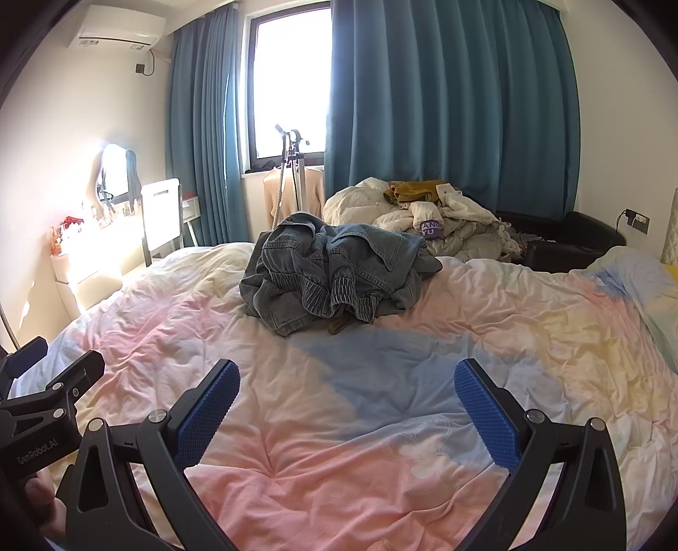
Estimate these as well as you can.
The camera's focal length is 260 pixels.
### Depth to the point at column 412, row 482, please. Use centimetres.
20.2 cm.

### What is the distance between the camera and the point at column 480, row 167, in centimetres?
131.8 cm.

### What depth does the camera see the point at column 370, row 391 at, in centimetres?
32.7 cm.

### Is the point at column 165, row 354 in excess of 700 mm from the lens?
No.

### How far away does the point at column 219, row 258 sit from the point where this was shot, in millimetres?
638 mm.

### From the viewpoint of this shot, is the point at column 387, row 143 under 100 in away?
Yes.

